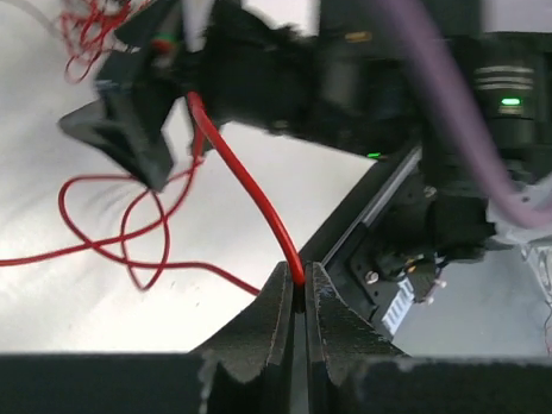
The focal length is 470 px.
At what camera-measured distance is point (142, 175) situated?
0.294 m

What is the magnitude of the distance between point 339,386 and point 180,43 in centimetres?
21.4

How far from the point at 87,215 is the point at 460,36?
291 mm

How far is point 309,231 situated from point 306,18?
0.249 meters

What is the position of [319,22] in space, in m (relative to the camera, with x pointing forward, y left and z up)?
(0.174, -0.016, 0.069)

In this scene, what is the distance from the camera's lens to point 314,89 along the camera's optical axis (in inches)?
9.41

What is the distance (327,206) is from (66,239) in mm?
273

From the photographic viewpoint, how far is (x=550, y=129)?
225mm

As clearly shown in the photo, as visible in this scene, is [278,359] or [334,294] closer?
[278,359]

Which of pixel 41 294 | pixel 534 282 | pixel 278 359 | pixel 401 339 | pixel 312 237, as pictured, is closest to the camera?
pixel 278 359

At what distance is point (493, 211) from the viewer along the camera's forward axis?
0.445 meters

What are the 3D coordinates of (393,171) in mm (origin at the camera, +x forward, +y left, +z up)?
(595, -151, 45)

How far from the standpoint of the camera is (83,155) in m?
0.365

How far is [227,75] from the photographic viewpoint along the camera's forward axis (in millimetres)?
246

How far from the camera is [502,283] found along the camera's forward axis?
0.725m

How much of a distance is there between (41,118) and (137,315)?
164mm

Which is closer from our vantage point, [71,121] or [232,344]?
[232,344]

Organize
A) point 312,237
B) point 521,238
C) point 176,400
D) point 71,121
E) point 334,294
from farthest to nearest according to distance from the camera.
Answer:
point 312,237
point 521,238
point 71,121
point 334,294
point 176,400

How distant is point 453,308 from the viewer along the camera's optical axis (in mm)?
635

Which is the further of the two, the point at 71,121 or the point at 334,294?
the point at 71,121

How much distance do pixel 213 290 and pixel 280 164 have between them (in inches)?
5.86

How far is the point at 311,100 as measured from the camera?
24.1 centimetres

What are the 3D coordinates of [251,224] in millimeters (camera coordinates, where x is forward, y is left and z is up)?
(453, 23, -17)
